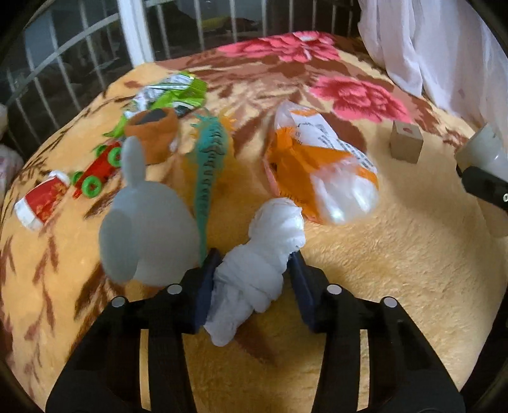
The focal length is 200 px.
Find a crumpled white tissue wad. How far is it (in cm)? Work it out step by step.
Location: (264, 254)
Edges: (226, 253), (281, 293)
Apparent size = √((281 − 226)² + (293 − 253)²) = 68 px
Real size ≈ 3.4 cm
Depth = focal length × real size ÷ apparent size = 200 × 3.4 ÷ 68 = 10.0 cm
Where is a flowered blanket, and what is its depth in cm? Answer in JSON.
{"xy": [381, 286], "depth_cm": 9.5}
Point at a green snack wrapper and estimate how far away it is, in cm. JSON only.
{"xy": [171, 92], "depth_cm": 17.7}
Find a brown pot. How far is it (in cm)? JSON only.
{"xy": [152, 130], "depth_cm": 13.2}
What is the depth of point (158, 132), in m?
0.136
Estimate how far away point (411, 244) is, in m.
0.111
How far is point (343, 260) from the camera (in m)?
0.111
